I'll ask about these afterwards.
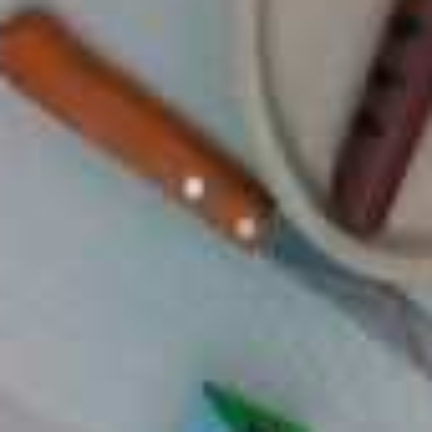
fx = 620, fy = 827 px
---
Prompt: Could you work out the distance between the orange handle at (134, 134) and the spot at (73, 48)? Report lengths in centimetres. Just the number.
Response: 2.8

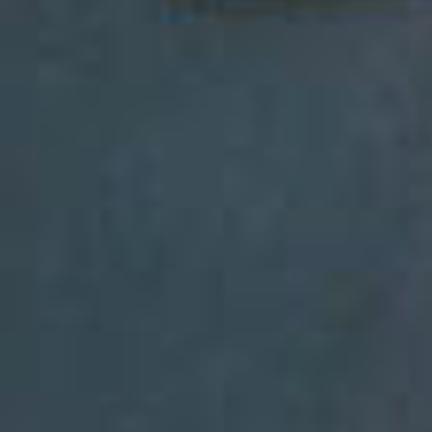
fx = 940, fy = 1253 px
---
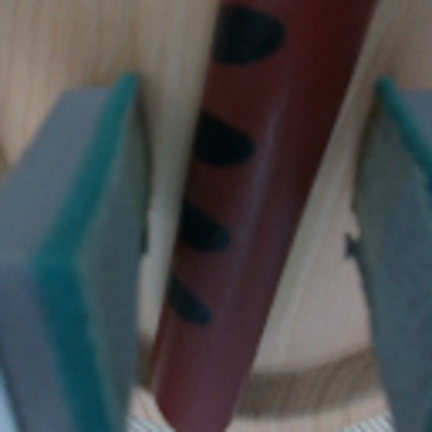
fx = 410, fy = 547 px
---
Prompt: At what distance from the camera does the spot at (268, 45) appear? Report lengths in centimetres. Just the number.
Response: 5.2

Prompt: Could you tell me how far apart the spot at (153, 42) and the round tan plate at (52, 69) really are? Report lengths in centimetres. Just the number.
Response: 1.7

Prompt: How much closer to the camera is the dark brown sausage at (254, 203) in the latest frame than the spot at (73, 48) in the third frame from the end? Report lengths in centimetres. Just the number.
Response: 13.1

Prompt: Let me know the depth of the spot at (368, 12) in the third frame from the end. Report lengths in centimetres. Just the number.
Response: 18.3

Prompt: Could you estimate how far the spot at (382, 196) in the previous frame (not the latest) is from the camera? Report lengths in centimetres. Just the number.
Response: 18.6

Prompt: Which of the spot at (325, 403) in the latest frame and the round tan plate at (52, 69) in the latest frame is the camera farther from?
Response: spot at (325, 403) in the latest frame

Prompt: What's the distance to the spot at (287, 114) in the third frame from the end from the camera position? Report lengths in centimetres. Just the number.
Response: 19.5

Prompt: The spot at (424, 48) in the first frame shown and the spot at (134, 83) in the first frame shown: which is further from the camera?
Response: spot at (134, 83) in the first frame shown

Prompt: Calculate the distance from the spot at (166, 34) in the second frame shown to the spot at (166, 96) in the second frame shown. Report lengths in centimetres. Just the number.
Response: 0.9

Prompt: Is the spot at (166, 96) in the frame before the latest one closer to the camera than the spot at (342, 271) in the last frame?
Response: No.

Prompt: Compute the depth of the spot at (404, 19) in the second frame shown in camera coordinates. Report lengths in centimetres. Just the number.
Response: 17.4

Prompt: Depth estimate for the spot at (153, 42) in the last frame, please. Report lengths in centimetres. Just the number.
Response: 6.9

